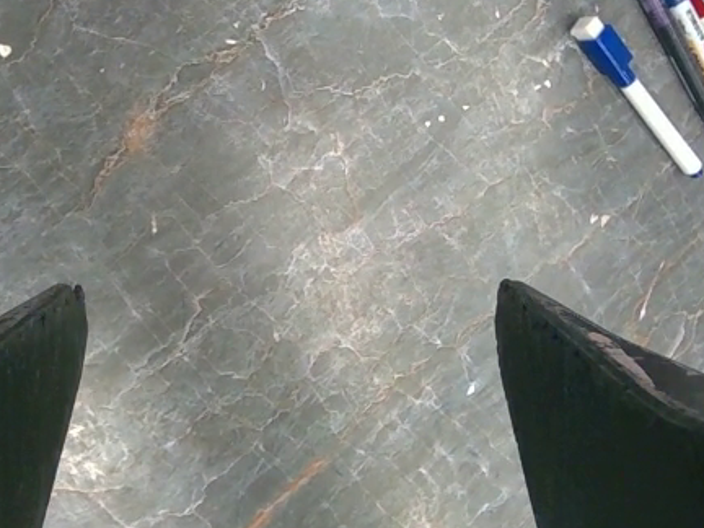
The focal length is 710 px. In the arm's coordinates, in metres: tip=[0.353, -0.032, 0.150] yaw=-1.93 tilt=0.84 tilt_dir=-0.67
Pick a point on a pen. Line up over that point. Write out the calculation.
Pen: at (598, 41)
Going straight down, the gripper lands at: (177, 222)
Error right in the image: about 0.198 m
Error up in the image: about 0.076 m
Image right, in the arm's axes = (cos(yaw), sin(yaw)) = (cos(-1.93), sin(-1.93)) = (-0.352, -0.936)
Image up, in the arm's axes = (-sin(yaw), cos(yaw)) = (0.936, -0.352)
Move = error right * image right + error up * image up = 0.198 * (-0.352, -0.936) + 0.076 * (0.936, -0.352) = (0.001, -0.212) m
Target = tip + move = (0.353, -0.032) + (0.001, -0.212) = (0.354, -0.244) m
Length of the move = sqrt(0.001^2 + (-0.212)^2) = 0.212 m
Already lined up (within 0.02 m)? 0.212 >= 0.02, so no
